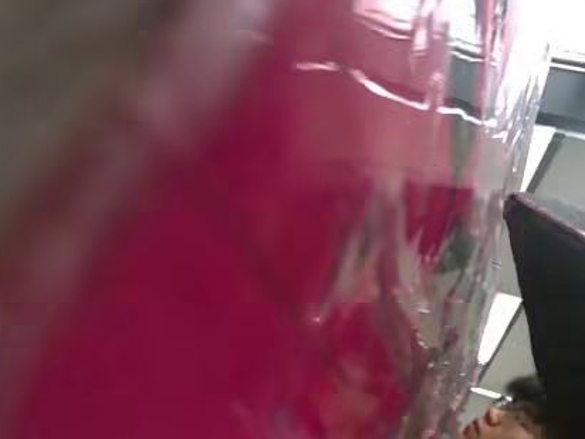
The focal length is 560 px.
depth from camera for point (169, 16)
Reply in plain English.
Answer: Around 7.4 centimetres.
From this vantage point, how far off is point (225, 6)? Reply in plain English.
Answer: Somewhere near 7.6 centimetres.
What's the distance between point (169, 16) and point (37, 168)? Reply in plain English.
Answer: Approximately 2.6 centimetres.
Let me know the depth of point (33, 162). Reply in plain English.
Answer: 7.2 centimetres from the camera.
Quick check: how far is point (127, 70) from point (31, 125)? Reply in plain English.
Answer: 1.4 centimetres
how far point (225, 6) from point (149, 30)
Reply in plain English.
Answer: Best guess: 1.1 centimetres.
